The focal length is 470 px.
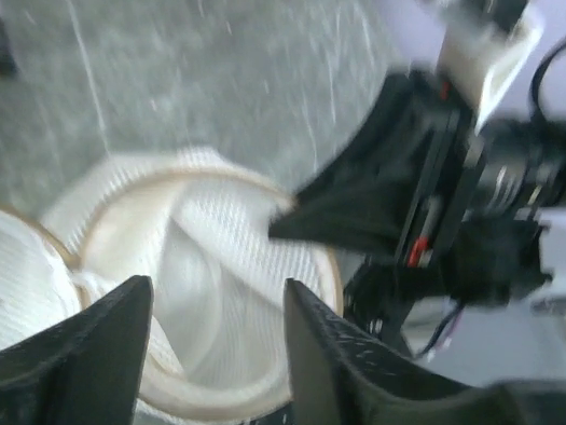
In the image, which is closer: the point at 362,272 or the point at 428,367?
the point at 362,272

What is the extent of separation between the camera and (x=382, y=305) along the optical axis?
50.7cm

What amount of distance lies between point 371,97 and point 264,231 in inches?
14.02

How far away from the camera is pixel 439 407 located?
43mm

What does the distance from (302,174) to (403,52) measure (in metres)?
0.331

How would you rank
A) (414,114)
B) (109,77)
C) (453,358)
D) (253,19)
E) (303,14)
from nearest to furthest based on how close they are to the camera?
(414,114) → (109,77) → (253,19) → (303,14) → (453,358)

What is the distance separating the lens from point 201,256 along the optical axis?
284 mm

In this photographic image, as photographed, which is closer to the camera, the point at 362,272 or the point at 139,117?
the point at 139,117

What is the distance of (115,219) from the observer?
0.264 metres

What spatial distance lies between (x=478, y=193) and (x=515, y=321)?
557 millimetres

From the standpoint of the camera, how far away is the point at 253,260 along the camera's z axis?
294mm

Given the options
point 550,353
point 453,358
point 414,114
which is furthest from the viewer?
point 550,353

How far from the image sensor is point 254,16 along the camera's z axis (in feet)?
1.581

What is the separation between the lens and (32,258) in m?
0.269

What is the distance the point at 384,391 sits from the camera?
64mm

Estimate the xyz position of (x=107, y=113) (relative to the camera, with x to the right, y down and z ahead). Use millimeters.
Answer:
(-135, -76, 349)

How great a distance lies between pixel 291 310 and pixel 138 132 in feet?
0.919

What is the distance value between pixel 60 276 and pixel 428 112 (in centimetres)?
22.3

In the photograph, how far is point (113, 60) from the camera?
361mm

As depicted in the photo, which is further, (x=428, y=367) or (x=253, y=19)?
(x=428, y=367)

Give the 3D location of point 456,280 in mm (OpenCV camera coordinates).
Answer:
(164, 65, 457)

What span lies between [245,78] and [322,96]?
0.109m

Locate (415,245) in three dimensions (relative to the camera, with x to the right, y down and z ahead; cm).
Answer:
(7.7, 1.9, 28.0)
